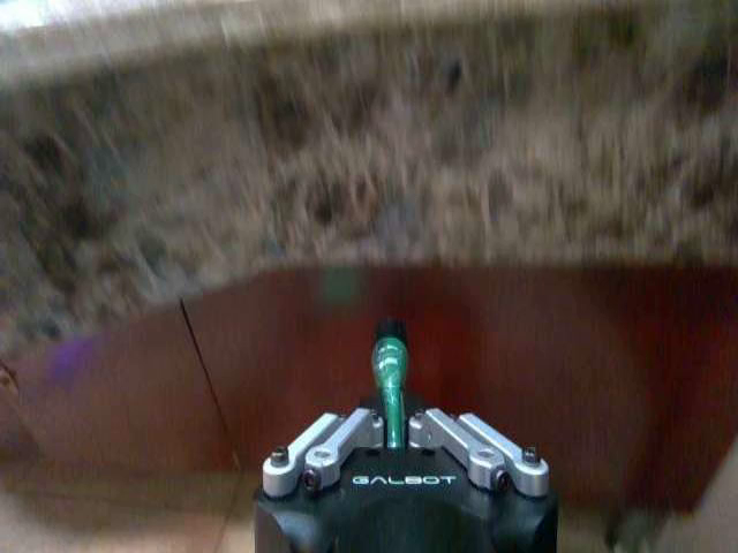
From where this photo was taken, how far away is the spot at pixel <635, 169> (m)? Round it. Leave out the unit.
0.33

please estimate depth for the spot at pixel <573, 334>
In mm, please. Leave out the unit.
371

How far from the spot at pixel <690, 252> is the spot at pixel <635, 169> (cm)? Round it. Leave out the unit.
10

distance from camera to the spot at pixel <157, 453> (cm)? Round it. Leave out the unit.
67

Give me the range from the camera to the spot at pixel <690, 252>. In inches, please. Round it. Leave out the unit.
14

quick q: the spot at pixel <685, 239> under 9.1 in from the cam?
Nope

